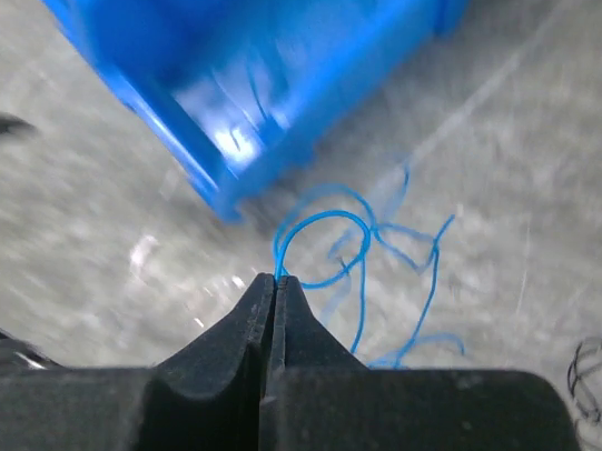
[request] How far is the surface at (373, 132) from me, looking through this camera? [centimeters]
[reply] ~35.3 centimeters.
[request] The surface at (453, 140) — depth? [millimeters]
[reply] ~342 millimeters.
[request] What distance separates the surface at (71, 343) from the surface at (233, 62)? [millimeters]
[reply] ~268 millimeters.
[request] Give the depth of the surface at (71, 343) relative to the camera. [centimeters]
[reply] ~40.3 centimeters.
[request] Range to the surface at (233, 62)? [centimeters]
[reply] ~37.3 centimeters.
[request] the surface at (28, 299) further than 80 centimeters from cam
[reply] No.
